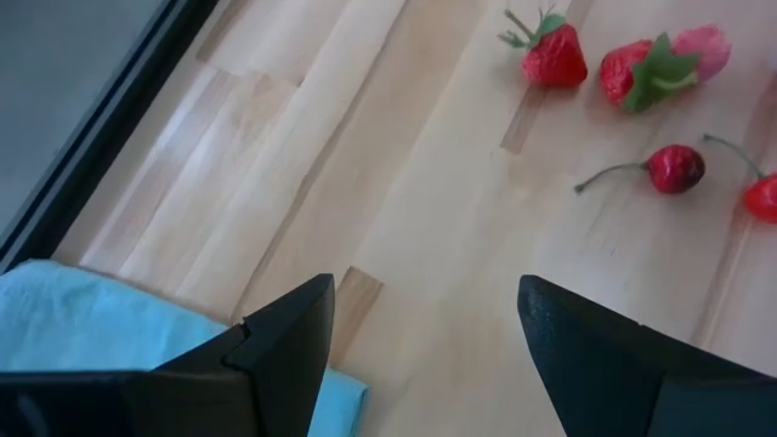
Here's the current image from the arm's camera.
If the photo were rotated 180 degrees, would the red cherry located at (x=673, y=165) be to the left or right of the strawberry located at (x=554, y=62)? left
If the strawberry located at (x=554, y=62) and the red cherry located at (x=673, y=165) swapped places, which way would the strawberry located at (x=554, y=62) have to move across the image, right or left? right
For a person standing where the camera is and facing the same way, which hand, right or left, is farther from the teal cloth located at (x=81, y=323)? right
